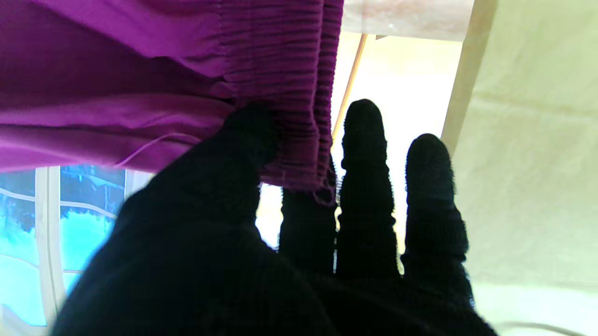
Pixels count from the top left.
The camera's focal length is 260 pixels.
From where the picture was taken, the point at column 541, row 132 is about 13 centimetres away.
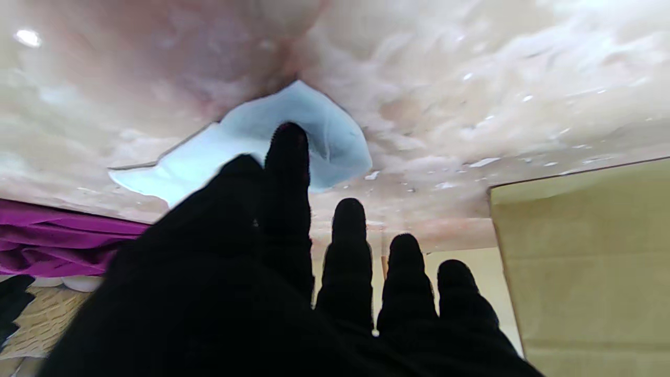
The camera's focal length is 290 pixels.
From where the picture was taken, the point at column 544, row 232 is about 19 centimetres away.
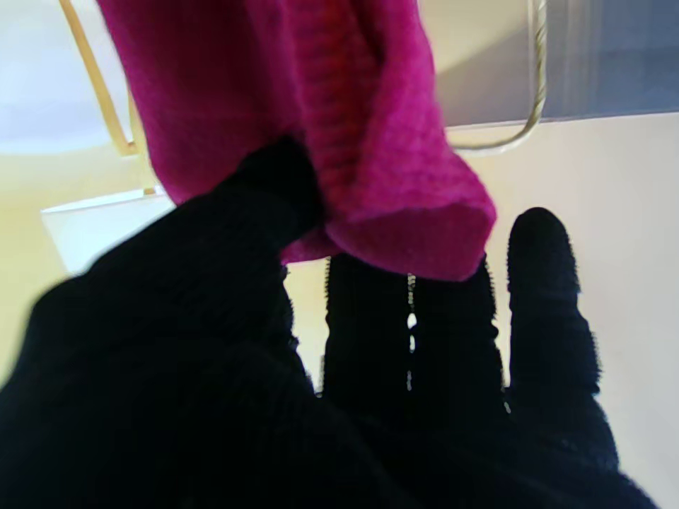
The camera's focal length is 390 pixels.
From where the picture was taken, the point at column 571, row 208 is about 42 centimetres away.
